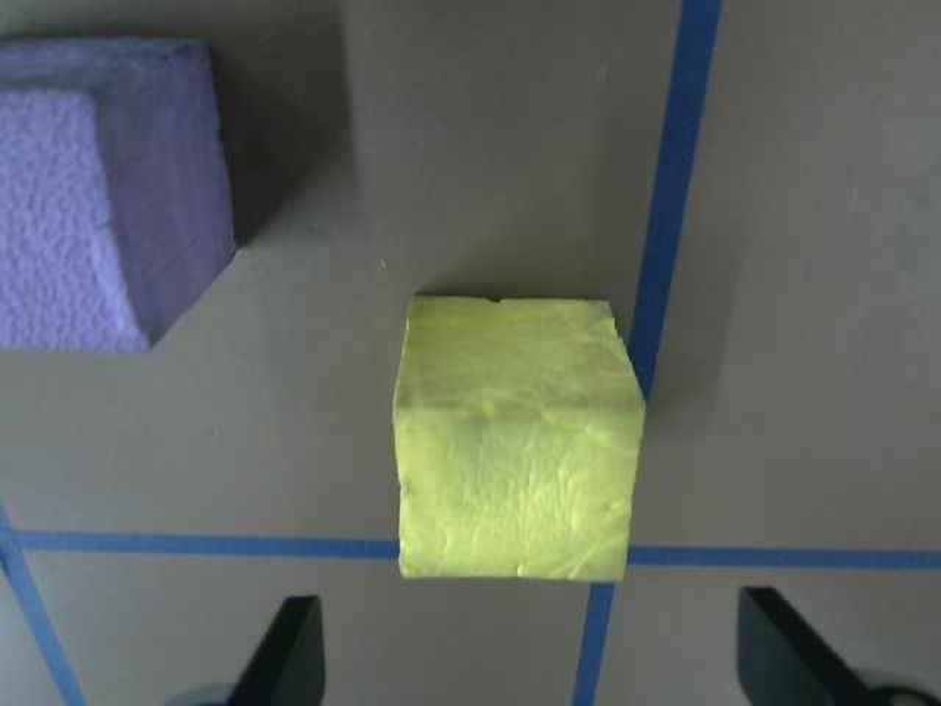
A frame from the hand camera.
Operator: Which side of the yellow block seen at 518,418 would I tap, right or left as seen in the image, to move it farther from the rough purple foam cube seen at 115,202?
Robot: Left.
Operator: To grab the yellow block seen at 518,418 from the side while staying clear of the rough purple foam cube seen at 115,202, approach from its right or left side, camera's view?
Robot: Right.
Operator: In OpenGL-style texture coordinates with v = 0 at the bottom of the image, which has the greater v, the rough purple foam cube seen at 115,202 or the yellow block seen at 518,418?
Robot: The rough purple foam cube.
